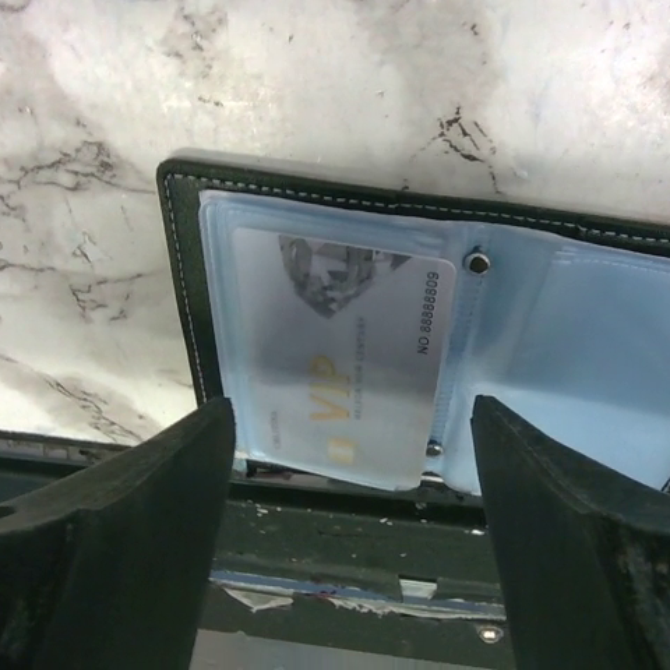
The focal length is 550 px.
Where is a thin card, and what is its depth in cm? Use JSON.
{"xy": [345, 324], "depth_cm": 15.0}
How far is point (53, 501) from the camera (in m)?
0.079
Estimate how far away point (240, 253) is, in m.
0.142
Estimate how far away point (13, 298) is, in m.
0.170
